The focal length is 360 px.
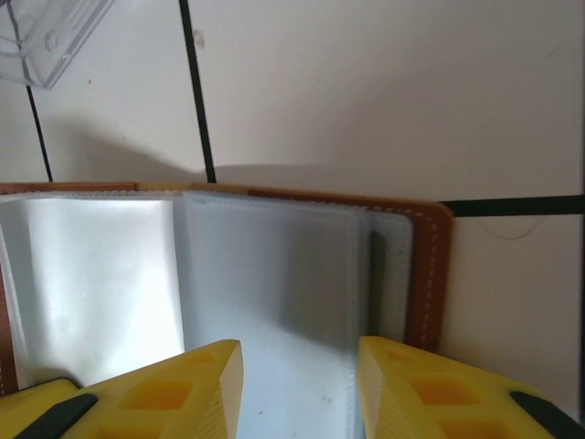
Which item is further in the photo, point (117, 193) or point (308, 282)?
point (117, 193)

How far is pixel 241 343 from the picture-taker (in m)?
0.11

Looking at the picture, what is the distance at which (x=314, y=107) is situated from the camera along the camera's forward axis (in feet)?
0.32

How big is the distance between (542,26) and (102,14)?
0.14 meters

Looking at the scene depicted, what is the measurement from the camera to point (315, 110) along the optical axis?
0.317ft

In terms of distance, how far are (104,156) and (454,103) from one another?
0.423 ft

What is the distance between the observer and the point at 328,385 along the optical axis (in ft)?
0.33

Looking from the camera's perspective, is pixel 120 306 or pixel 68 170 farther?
pixel 68 170

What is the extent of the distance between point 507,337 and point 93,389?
3.55 inches

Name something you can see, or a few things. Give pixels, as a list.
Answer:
- clear tray (46, 32)

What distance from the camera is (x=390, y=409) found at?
64 mm

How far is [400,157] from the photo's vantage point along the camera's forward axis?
0.09 meters

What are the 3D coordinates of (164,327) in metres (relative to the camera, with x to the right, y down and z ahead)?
(-0.045, 0.037, 0.127)

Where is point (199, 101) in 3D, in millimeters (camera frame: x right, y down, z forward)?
(-30, -39, 115)

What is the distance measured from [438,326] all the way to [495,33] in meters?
0.07

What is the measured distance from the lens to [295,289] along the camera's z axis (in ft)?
0.32

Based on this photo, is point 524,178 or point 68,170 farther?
point 68,170

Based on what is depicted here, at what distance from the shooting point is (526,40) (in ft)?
0.23
